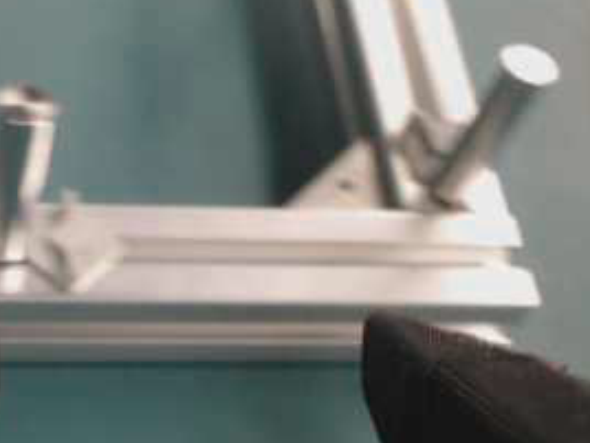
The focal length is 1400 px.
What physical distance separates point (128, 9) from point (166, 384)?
0.463ft

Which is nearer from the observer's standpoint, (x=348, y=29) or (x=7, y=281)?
(x=7, y=281)

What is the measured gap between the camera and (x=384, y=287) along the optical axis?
37.6cm

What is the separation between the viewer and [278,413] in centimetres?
37.5

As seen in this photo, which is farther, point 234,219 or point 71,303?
point 234,219

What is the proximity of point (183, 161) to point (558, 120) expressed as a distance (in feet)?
0.437

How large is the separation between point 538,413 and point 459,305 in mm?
263

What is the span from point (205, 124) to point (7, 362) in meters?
0.110

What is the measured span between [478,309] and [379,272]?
1.15 inches

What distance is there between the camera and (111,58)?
0.438 m

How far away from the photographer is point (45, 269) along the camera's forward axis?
344 millimetres

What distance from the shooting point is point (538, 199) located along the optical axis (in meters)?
0.452

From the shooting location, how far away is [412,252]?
38.7 cm

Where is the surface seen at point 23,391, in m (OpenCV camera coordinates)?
(-0.070, 0.044, 0.356)

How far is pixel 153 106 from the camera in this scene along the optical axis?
1.415ft

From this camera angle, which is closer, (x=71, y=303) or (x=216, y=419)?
(x=71, y=303)

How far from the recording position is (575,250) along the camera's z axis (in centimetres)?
44.3

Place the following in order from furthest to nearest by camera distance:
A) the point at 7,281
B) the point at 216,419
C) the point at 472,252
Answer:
the point at 472,252
the point at 216,419
the point at 7,281

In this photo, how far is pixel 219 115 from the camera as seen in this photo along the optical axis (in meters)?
0.436

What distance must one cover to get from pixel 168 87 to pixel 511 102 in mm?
120

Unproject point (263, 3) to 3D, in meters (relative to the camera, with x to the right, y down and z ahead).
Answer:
(-0.011, -0.073, 0.473)

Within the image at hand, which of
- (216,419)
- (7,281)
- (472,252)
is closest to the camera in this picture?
(7,281)

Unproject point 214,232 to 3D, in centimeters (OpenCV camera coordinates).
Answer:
(-2.1, 0.3, 36.8)
